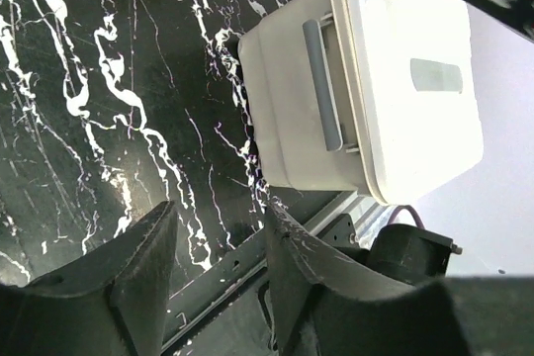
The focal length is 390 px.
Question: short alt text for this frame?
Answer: Black gripper near a cream box with a handle

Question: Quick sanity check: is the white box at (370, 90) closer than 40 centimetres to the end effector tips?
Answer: Yes

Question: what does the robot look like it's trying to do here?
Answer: It seems to be moving in on the box with the grey handle, possibly to open it.

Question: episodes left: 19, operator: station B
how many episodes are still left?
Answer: There are 19 episodes left.

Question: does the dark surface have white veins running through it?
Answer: Yes, white veins run across the dark surface.

